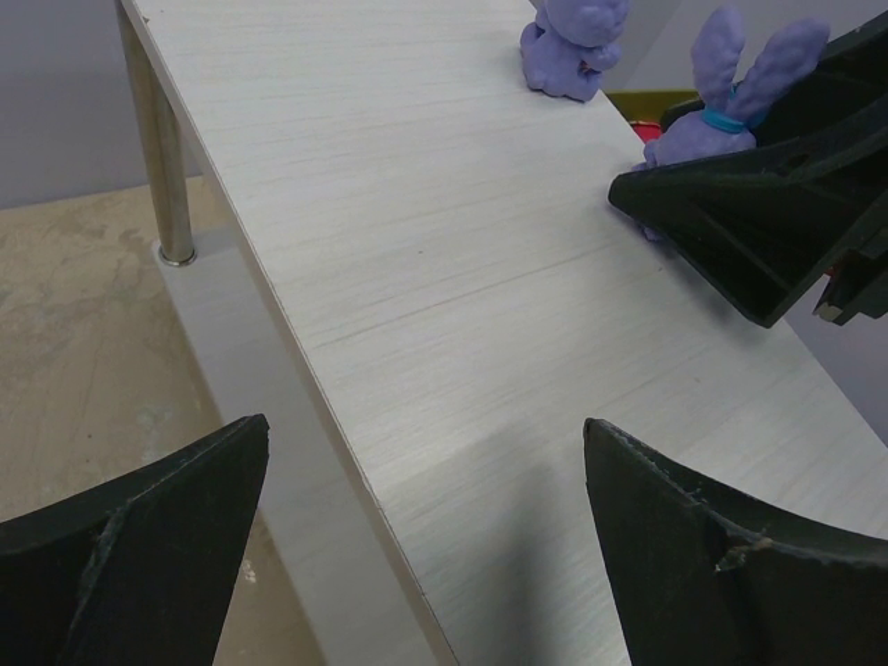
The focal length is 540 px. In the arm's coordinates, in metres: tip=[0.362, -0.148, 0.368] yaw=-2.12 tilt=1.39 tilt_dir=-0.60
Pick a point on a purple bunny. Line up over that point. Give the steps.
Purple bunny: pixel (569, 47)
Going straight down, the gripper lands at: (415, 438)
Error right in the picture: about 0.058 m
Error up in the picture: about 0.181 m
Picture right, in the arm's axes = (cos(yaw), sin(yaw)) = (cos(-2.12), sin(-2.12)) = (-0.522, -0.853)
Picture up, in the arm's axes = (-sin(yaw), cos(yaw)) = (0.853, -0.522)
Move = error right * picture right + error up * picture up = 0.058 * (-0.522, -0.853) + 0.181 * (0.853, -0.522) = (0.124, -0.144) m
Goal = tip + move = (0.362, -0.148) + (0.124, -0.144) = (0.486, -0.292) m
Length of the move = sqrt(0.124^2 + (-0.144)^2) = 0.190 m
Lined up already (within 0.02 m)? 0.190 >= 0.02, so no
